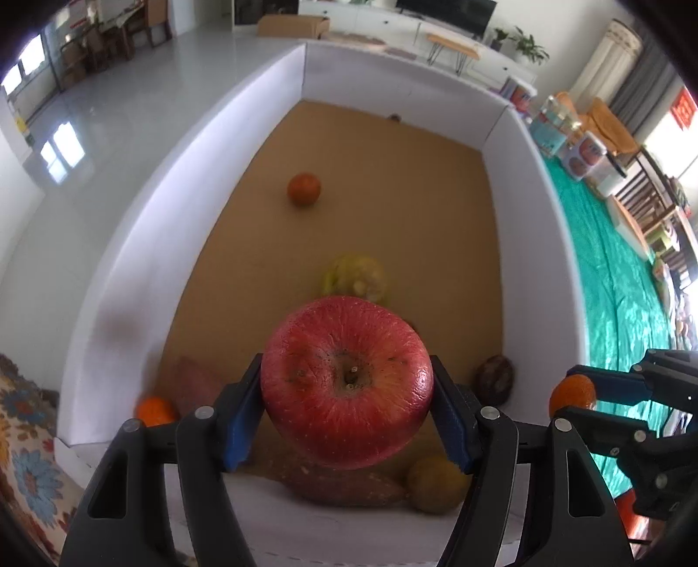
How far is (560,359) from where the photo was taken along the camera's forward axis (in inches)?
5.93

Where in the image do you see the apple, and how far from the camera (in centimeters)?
[347,384], 8.7 centimeters

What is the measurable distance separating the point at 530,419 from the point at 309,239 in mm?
247

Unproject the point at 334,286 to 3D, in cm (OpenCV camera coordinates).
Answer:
(-0.9, -0.2, 20.1)

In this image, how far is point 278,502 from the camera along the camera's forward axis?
14.4cm

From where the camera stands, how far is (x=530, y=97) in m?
0.307

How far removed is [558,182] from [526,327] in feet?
1.303

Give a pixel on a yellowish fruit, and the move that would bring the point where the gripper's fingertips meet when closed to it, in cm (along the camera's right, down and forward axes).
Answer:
(436, 484), offset (6.4, 10.2, 1.3)

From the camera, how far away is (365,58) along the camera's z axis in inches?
9.86

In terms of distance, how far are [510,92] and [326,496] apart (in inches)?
24.46

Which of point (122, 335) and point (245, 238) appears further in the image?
point (245, 238)

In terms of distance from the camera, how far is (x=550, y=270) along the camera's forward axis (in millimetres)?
184

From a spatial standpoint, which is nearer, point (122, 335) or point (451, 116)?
point (122, 335)

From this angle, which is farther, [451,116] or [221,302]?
[451,116]

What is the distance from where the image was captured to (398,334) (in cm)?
9.5

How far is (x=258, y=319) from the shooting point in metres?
0.204

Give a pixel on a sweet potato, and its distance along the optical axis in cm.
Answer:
[345, 484], 14.6 cm

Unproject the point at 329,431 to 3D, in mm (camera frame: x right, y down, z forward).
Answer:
(-5, 45, 77)

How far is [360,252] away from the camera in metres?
0.240

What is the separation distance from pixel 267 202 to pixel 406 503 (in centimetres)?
29.3

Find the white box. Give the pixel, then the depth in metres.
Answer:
(183, 144), 0.153 metres
